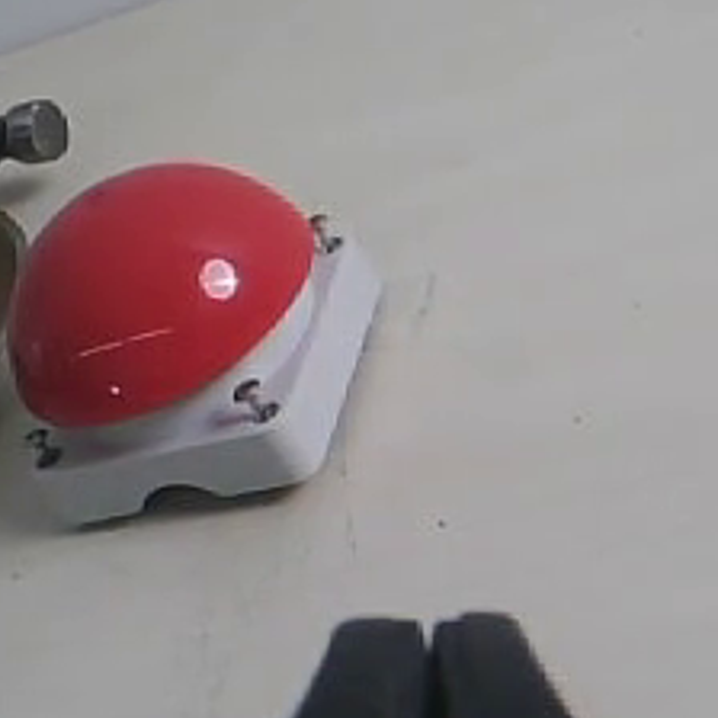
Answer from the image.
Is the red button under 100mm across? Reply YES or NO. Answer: YES
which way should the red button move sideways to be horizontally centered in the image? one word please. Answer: right
